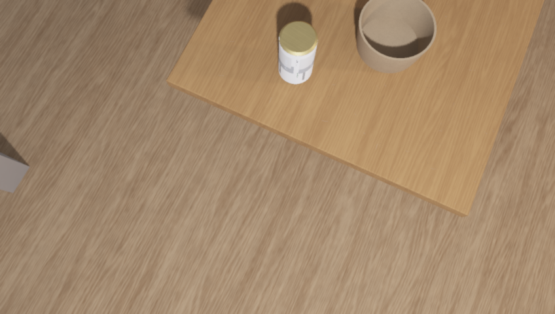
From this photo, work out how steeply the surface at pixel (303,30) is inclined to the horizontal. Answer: approximately 0°
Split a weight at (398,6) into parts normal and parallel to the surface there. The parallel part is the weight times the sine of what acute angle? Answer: approximately 83°
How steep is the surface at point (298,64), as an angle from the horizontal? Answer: approximately 90°
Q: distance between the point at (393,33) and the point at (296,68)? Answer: approximately 0.236 m
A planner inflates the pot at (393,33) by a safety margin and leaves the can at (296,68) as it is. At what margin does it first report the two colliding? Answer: approximately 0.089 m
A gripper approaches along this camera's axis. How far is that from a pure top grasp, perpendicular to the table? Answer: approximately 14°
